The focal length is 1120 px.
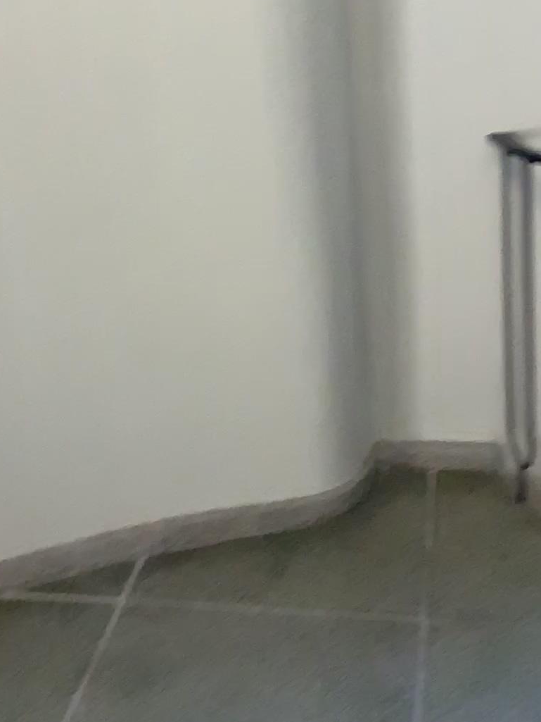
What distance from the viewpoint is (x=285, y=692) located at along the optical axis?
2.32 metres

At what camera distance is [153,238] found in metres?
2.53

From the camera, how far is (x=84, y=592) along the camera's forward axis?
268 cm

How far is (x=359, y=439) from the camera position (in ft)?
10.1

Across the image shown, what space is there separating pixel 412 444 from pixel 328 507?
12.5 inches

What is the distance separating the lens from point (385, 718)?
224 cm

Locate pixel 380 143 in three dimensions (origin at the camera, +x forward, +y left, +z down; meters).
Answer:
(2.78, -0.28, -0.54)

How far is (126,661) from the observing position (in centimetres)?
243

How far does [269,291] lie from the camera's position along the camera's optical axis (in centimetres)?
264

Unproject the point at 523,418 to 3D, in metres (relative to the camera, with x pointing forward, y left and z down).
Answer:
(3.00, -0.66, 0.14)

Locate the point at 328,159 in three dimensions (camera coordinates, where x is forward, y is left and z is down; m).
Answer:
(2.66, -0.14, -0.48)

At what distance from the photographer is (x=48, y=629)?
255cm

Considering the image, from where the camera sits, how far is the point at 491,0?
8.51ft

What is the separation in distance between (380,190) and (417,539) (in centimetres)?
86
